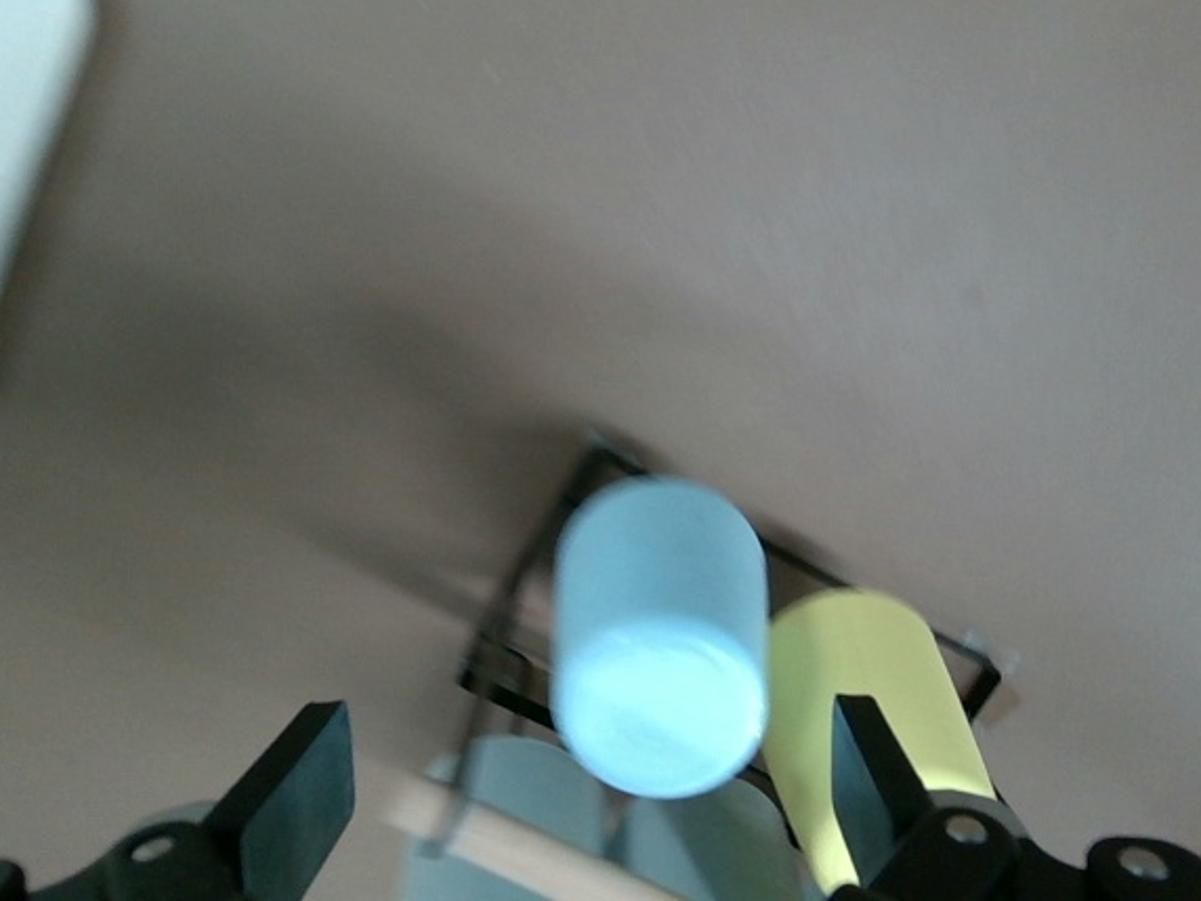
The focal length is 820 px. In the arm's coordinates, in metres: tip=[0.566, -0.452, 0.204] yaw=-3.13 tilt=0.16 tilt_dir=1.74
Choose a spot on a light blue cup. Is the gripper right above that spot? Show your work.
Light blue cup: pixel (658, 637)
Spot straight below the gripper: (608, 492)
Error right in the image ≈ 0.015 m
Error up in the image ≈ -0.014 m
Image right, in the arm's axes = (cos(yaw), sin(yaw)) = (cos(-3.13), sin(-3.13)) = (-1.000, -0.012)
Image up, in the arm's axes = (-sin(yaw), cos(yaw)) = (0.012, -1.000)
Move = error right · image right + error up · image up = 0.015 · (-1.000, -0.012) + (-0.014) · (0.012, -1.000) = (-0.015, 0.014) m
Goal = tip + move = (0.566, -0.452) + (-0.015, 0.014) = (0.551, -0.438) m
Distance to move = √((-0.015)² + 0.014²) = 0.021 m
Lined up (within 0.02 m)? 0.021 ≥ 0.02, so no
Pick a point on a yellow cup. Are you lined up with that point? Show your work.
Yellow cup: pixel (859, 643)
Spot straight below the gripper: (608, 492)
Error right in the image ≈ 0.086 m
Error up in the image ≈ -0.051 m
Image right, in the arm's axes = (cos(yaw), sin(yaw)) = (cos(-3.13), sin(-3.13)) = (-1.000, -0.012)
Image up, in the arm's axes = (-sin(yaw), cos(yaw)) = (0.012, -1.000)
Move = error right · image right + error up · image up = 0.086 · (-1.000, -0.012) + (-0.051) · (0.012, -1.000) = (-0.087, 0.050) m
Goal = tip + move = (0.566, -0.452) + (-0.087, 0.050) = (0.479, -0.402) m
Distance to move = √((-0.087)² + 0.050²) = 0.100 m
Lined up (within 0.02 m)? 0.100 ≥ 0.02, so no
